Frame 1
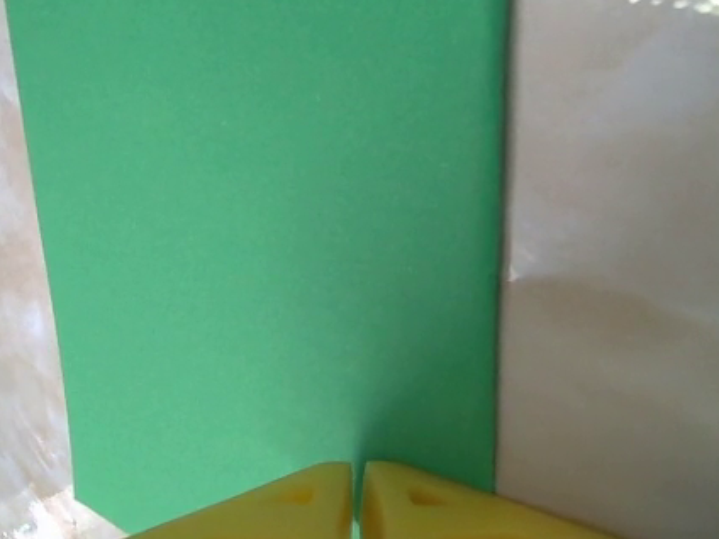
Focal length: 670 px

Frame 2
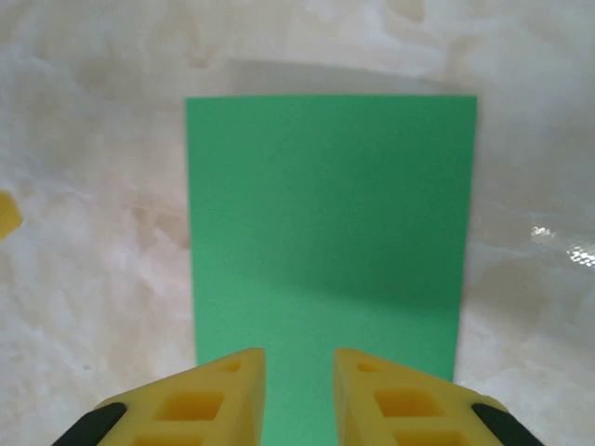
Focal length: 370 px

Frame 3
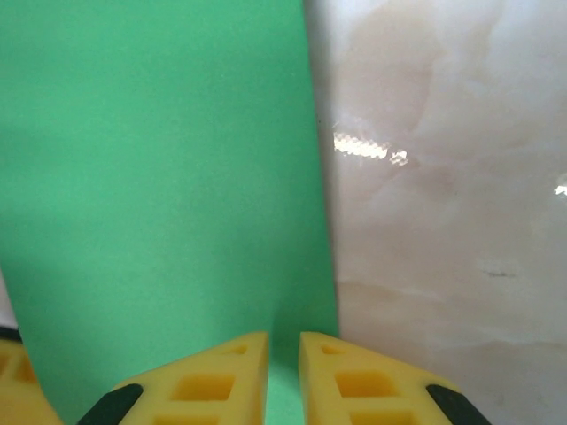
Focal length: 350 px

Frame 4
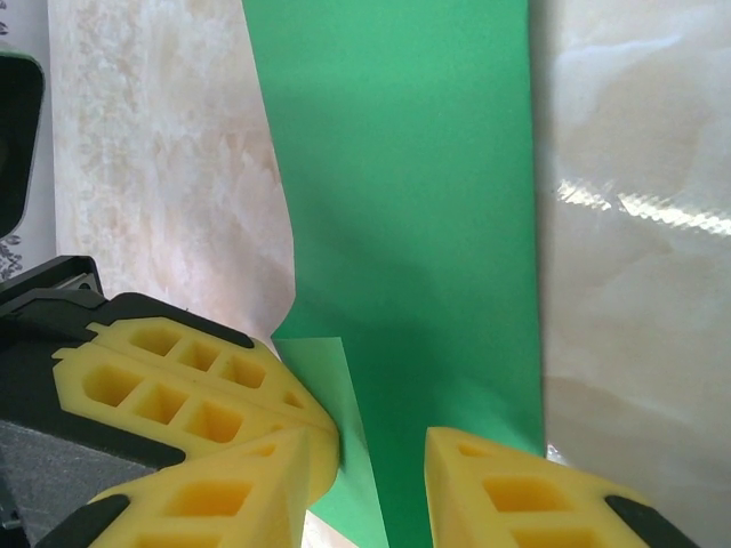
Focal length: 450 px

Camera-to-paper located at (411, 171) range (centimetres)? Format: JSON {"estimate_cm": 11.8}
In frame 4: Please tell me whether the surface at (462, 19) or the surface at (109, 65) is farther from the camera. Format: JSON {"estimate": "surface at (109, 65)"}
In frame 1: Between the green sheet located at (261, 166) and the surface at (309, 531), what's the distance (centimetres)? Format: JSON {"estimate_cm": 4.5}
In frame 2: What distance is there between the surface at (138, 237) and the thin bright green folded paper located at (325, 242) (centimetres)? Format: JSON {"estimate_cm": 10.0}
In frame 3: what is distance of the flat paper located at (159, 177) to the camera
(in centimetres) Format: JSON {"estimate_cm": 8.9}
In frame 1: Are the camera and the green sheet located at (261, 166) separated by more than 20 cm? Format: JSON {"estimate": false}
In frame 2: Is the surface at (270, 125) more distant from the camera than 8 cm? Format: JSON {"estimate": true}
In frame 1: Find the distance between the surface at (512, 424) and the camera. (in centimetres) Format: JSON {"estimate_cm": 7.4}
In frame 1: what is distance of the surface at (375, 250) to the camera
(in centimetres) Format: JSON {"estimate_cm": 8.0}
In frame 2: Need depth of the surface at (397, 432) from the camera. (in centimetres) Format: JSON {"estimate_cm": 5.7}
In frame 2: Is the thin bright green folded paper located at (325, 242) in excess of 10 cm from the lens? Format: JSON {"estimate": true}
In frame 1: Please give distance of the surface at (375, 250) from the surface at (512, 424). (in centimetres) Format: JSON {"estimate_cm": 2.5}
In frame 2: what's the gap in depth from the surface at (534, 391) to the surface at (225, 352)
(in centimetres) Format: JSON {"estimate_cm": 4.3}
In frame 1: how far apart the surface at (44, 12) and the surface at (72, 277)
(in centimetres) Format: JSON {"estimate_cm": 5.0}
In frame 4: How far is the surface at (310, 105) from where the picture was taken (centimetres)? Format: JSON {"estimate_cm": 14.7}
